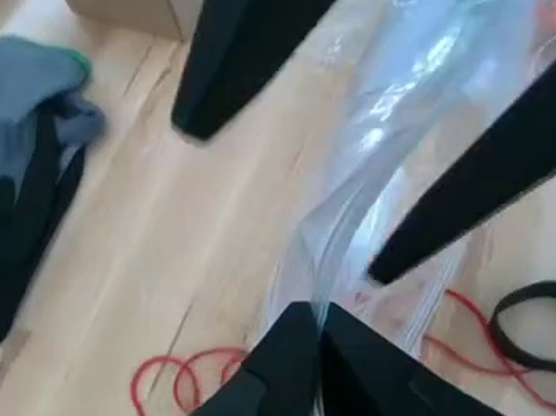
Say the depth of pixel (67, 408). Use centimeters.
26.7
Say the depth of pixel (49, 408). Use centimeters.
26.8
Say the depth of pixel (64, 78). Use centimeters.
35.2
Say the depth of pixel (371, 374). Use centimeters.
7.1
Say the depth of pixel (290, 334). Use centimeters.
8.5
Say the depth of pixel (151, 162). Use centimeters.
33.7
